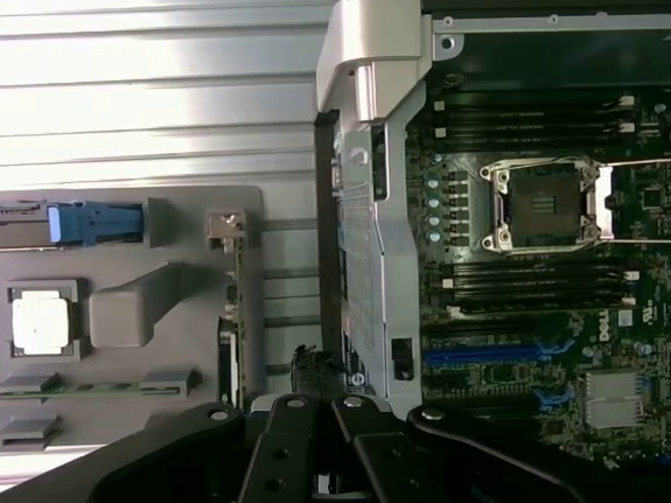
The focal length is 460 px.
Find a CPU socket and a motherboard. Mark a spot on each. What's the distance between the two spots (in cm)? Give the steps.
CPU socket: at (550, 210), depth ≈ 36.3 cm
Motherboard: at (539, 188), depth ≈ 36.2 cm
Offset in the image plane ≈ 2.0 cm
Depth offset = 36.3 − 36.2 = 0.1 cm
Distance = √(offset in the image plane² + depth offset²) = √(2.0² + 0.1²) = 2.0 cm
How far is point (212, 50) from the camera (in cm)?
37.1
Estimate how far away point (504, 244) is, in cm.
36.3
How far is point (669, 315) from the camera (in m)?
0.37
